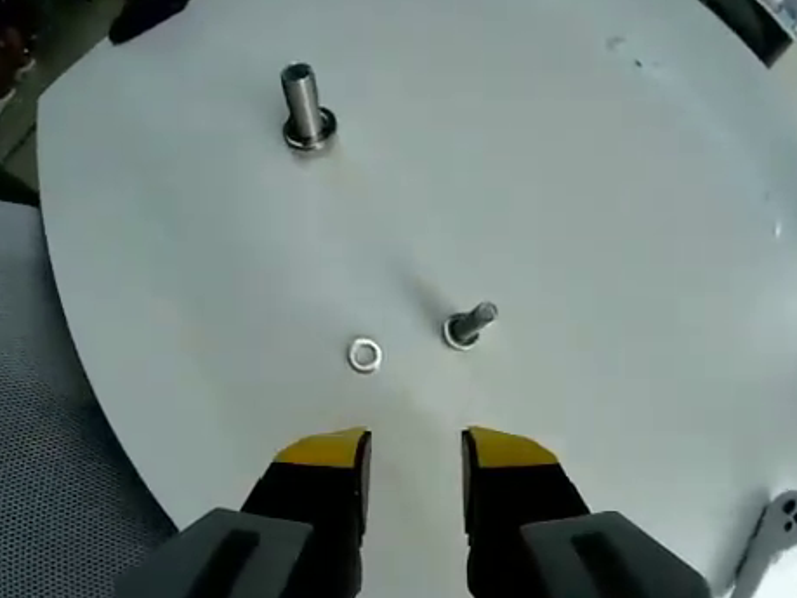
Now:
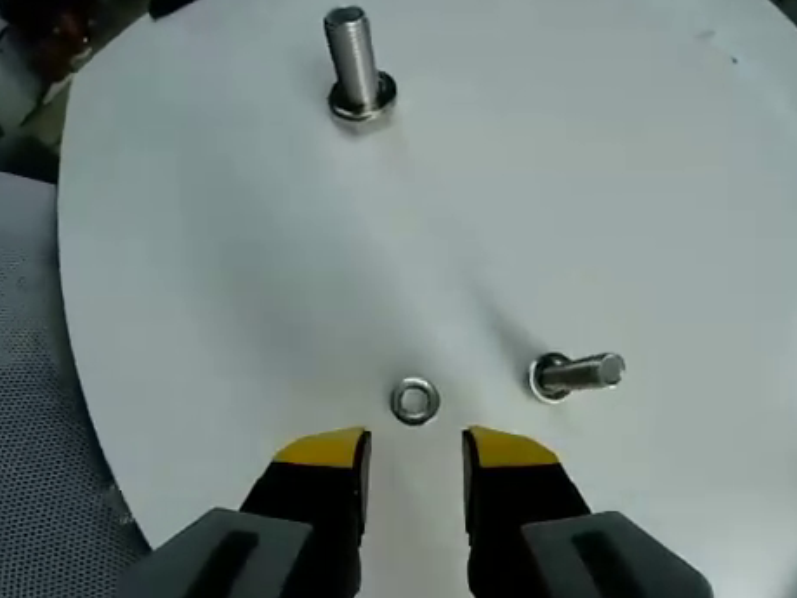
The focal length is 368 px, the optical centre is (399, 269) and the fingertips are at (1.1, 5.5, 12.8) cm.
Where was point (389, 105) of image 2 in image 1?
[332, 135]
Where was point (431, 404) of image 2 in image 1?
[377, 357]
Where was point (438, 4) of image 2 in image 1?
[370, 35]
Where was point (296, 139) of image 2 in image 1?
[252, 165]
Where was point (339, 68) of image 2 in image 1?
[292, 111]
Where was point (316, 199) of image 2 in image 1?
[278, 212]
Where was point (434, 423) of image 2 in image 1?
[380, 372]
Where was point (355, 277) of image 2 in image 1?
[312, 270]
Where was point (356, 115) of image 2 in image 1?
[305, 146]
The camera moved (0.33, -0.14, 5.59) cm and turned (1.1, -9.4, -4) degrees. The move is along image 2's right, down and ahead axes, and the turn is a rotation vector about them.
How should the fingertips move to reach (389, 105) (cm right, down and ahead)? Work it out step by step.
Same point in image 1: (332, 135)
Lens distortion: small
Without the rotation = (332, 135) rotated by (-1.1, 9.4, 4) degrees = (402, 143)
Parallax in y = 143 − 105 = 38 px
Pixels from centre = 143 − 269 = -126 px
Depth = (focal length × move down − pixels from centre × move ahead) / parallax = (368 × (-0.14) − (-126) × 5.59) / 38 = (-51.52 − (-704.34)) / 38 = 652.82 / 38 = 17.2 cm
Right of the camera ≈ -0.5 cm
Down from the camera ≈ -8.3 cm
From the fingertips = (right, down, depth) − fingertips = (-0.5, -8.3, 17.2) − (1.1, 5.5, 12.8) = (-1.6, -13.8, 4.4) cm
Between the fingers? no
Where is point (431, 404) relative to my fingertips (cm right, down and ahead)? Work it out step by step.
Same point in image 1: (377, 357)
Lens distortion: too large to triangulate
Depth by eye ≈ 13.3 cm
Right of the camera ≈ 1.2 cm
Down from the camera ≈ 5.1 cm
From the fingertips = (right, down, depth) − fingertips = (1.2, 5.1, 13.3) − (1.1, 5.5, 12.8) = (0.1, -0.4, 0.5) cm
Between the fingers? maybe
